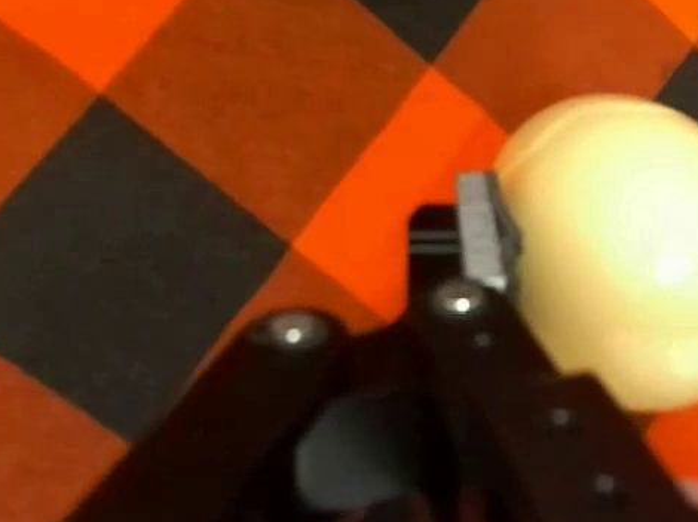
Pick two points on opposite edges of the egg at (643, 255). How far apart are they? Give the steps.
Real size ~ 4.8 cm
Opposite edges: (614, 95), (672, 410)
Size in the image = sqrt((672 - 614)**2 + (410 - 95)**2) = 320 px
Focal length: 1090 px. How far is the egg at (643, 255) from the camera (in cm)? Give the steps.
Distance from the camera = focal length * real size / size in the image = 1090 * 4.8 / 320 = 16.4 cm
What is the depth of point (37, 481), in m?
0.165
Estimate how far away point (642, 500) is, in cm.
8.8
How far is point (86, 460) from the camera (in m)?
0.167
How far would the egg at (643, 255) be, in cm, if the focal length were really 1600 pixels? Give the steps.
Distance from the camera = focal length * real size / size in the image = 1600 * 4.8 / 320 = 24.0 cm
